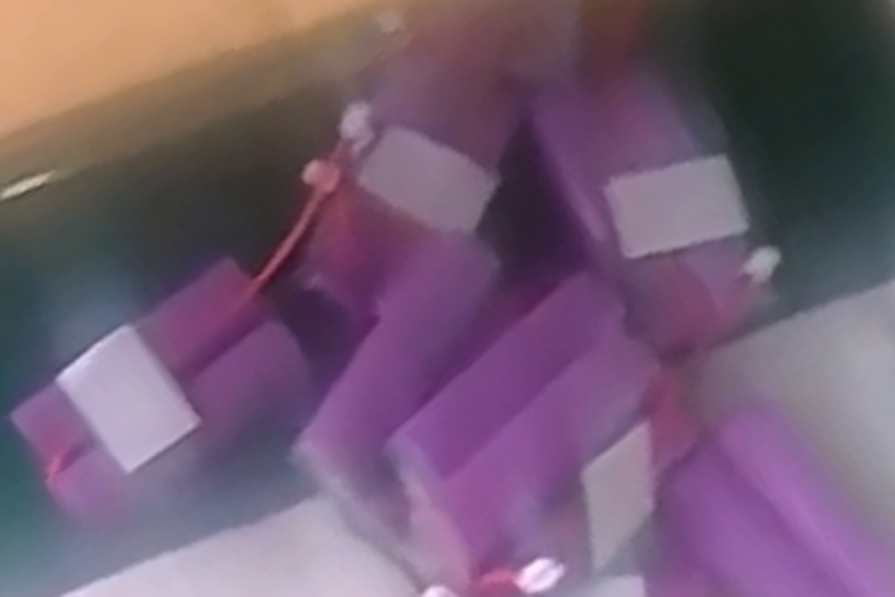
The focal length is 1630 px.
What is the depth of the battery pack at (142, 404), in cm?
38.2
